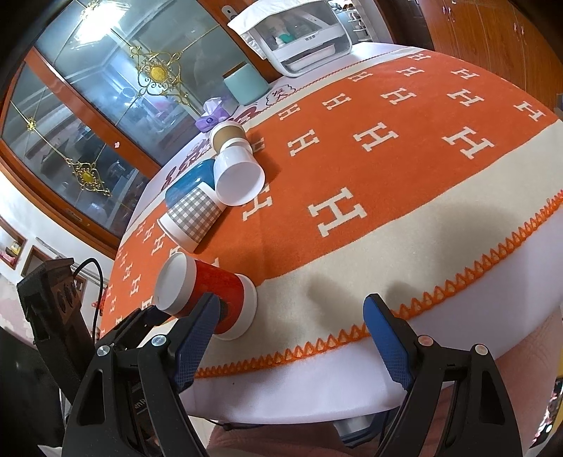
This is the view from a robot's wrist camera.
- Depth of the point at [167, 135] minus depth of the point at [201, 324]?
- 65.9 centimetres.
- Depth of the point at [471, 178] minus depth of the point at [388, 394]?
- 3.4 centimetres.
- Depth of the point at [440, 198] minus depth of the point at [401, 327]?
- 7.3 centimetres.
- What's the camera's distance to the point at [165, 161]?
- 83.7 centimetres.
